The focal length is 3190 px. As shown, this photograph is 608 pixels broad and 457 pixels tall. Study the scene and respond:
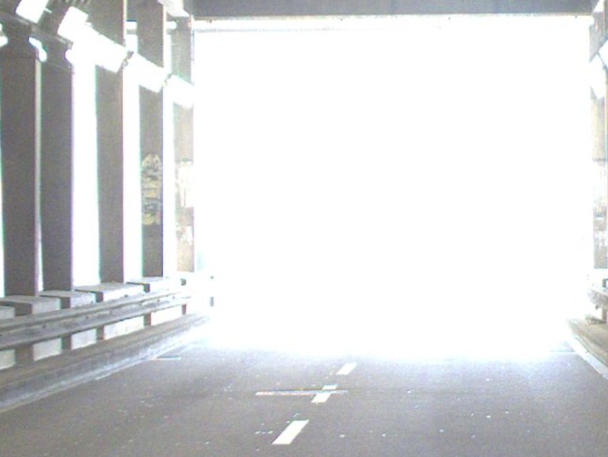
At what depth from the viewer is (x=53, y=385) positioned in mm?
30527

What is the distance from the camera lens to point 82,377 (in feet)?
108

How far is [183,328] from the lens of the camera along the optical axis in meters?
45.6

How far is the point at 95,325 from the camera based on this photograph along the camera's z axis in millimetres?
36774

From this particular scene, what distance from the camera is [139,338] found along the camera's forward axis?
41018 millimetres

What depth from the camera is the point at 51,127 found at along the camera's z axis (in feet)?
122
